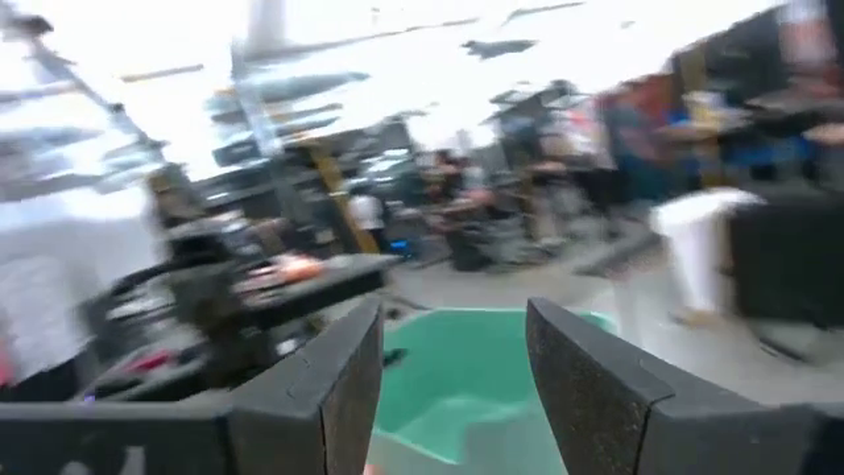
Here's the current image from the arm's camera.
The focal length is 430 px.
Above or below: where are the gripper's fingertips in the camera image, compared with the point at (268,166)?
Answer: below
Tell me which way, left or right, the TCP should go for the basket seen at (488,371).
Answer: right
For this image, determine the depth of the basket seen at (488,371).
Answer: 51.3 cm
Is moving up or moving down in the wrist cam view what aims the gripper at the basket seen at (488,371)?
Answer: down
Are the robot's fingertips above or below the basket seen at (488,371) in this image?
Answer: above
